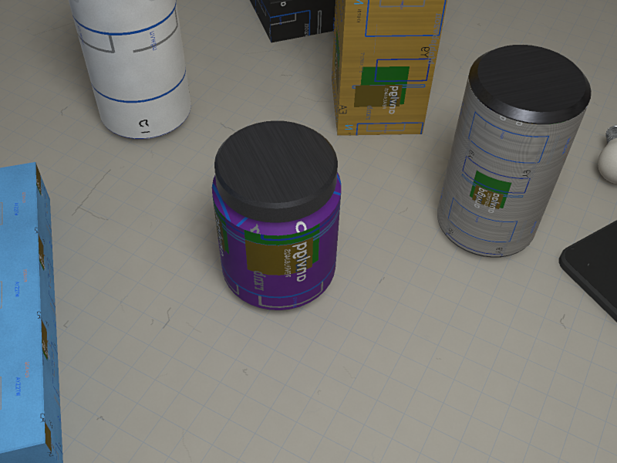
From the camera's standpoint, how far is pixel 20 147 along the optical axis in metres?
0.522

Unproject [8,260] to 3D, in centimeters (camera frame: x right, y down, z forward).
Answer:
(-17.2, 1.7, 41.0)

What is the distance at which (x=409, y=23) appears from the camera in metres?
0.461

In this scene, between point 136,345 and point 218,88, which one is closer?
point 136,345

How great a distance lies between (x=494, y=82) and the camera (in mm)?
385

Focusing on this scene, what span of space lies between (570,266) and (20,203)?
34.4 centimetres

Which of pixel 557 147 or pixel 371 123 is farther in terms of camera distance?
pixel 371 123

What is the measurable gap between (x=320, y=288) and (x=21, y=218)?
0.185m

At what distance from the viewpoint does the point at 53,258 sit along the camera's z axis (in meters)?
0.458

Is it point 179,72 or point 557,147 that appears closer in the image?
point 557,147

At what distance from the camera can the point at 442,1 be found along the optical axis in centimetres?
45.0

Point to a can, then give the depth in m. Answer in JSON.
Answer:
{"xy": [510, 147], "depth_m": 0.387}

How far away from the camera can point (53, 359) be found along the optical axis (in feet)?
1.308

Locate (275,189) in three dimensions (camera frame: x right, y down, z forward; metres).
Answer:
(-0.017, -0.022, 0.368)

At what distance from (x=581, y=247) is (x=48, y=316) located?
0.330m

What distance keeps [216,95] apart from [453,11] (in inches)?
9.27

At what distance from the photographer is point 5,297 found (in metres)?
0.394

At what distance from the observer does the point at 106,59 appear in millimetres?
469
